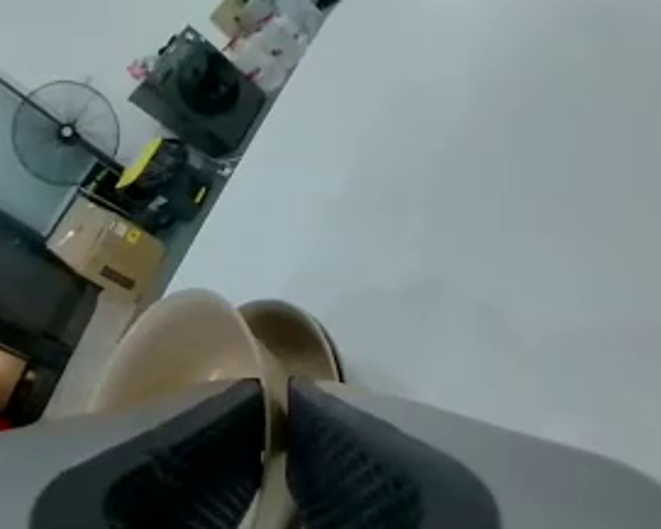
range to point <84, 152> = 282.8 cm
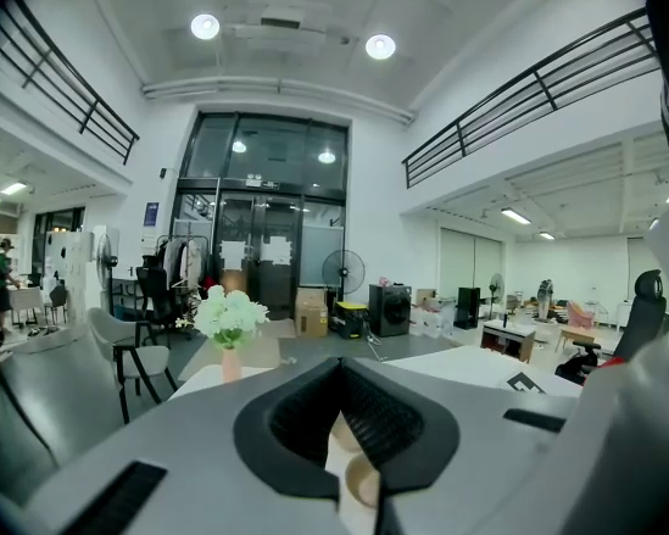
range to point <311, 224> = 400.6 cm
